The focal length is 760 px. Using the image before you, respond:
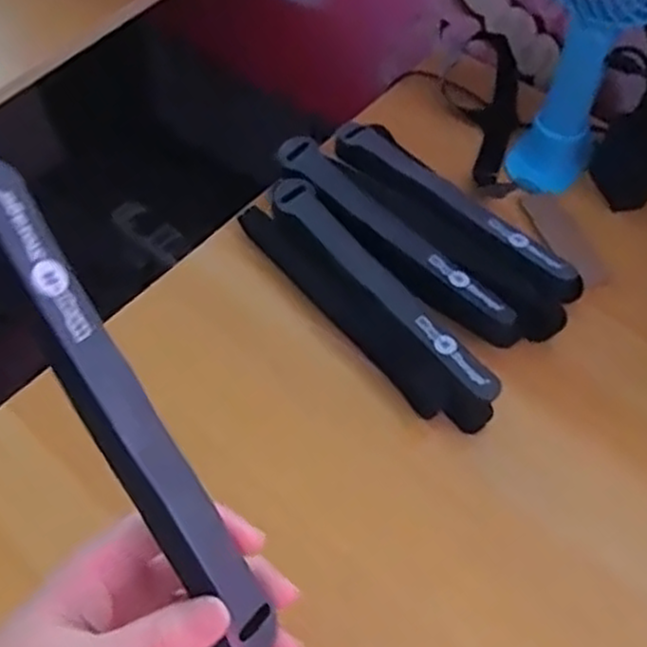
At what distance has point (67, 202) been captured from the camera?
110.0 cm

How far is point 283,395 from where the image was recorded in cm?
51.2

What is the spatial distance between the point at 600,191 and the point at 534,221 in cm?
7.2

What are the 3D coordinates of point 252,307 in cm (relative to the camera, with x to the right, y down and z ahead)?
(-5.0, -1.1, 53.0)

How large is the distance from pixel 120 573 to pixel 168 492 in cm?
3.8

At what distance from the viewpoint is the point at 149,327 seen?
520 mm

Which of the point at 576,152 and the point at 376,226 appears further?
the point at 576,152

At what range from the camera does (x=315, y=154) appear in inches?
21.71

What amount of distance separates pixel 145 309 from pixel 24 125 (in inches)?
21.09

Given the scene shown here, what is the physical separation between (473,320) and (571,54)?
0.211m

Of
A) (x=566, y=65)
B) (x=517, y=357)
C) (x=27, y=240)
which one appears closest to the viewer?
(x=27, y=240)

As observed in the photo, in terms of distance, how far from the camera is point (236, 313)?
52.8cm

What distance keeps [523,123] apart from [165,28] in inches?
18.34

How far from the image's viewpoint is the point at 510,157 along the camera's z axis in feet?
2.025

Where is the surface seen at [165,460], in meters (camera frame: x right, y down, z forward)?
(-0.061, 0.053, 0.286)

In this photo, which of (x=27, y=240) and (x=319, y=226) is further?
(x=319, y=226)

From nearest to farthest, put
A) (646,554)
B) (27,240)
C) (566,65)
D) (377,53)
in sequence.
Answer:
(27,240) → (646,554) → (566,65) → (377,53)

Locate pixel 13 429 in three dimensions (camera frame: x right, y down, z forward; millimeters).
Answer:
(-204, 70, 488)

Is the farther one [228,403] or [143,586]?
[228,403]

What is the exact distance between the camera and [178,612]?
0.268 m

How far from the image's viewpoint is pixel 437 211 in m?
0.526

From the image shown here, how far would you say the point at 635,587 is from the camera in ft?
1.440

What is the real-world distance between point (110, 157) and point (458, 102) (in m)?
0.575
